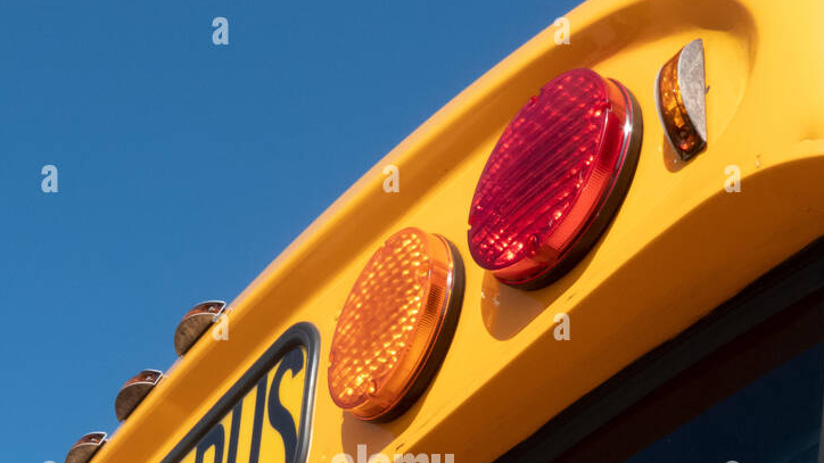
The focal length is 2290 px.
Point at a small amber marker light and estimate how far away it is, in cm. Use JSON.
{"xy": [394, 325], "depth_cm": 195.4}
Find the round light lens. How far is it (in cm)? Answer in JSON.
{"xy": [554, 179], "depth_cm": 180.1}
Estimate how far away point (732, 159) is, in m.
1.651
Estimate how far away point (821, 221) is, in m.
1.646
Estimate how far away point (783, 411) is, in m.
1.692
